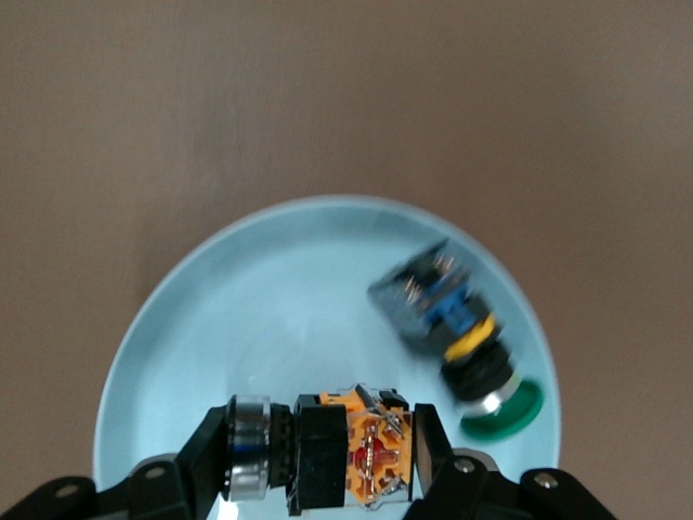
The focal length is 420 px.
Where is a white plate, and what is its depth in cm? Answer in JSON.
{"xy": [265, 313], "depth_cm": 18.1}
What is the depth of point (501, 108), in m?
0.219
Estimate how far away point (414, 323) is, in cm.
16.7
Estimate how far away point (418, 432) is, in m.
0.139
